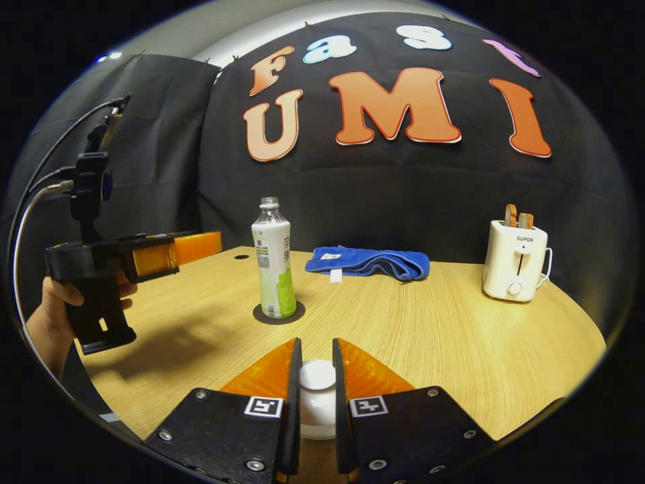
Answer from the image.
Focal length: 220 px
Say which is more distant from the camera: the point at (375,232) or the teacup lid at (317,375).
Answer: The point at (375,232), by depth.
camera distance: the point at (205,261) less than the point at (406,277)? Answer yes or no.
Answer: No
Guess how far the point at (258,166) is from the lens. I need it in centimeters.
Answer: It's roughly 69.1 centimetres from the lens.
